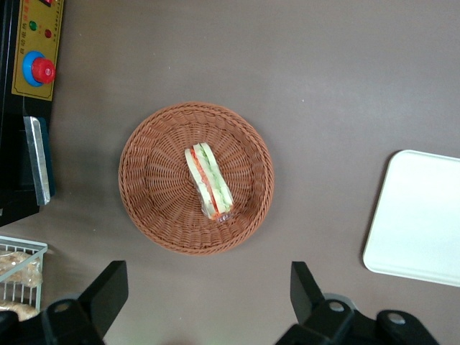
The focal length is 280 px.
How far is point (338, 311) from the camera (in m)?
0.10
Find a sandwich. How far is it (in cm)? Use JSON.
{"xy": [208, 181], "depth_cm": 48.5}
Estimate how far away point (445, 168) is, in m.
0.55
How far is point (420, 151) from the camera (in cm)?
55.1
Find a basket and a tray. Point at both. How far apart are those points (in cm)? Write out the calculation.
Basket: pixel (151, 208), depth ~ 57.0 cm
Tray: pixel (402, 237), depth ~ 58.2 cm
Difference across the image ~ 52.8 cm
Depth difference = 58.2 - 57.0 = 1.2 cm
Distance = sqrt(difference across the image**2 + depth difference**2) = sqrt(52.8**2 + 1.2**2) = 52.8 cm
